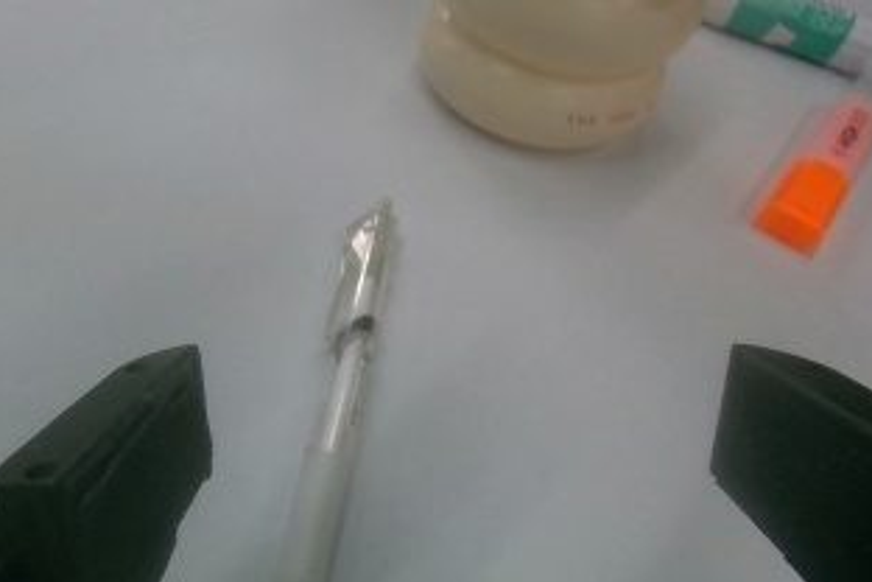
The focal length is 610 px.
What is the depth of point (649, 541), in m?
0.16
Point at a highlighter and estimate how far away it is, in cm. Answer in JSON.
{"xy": [800, 205], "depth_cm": 22.7}
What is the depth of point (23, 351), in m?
0.16
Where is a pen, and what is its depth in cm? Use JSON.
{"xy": [303, 575], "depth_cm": 13.9}
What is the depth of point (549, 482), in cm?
16.1
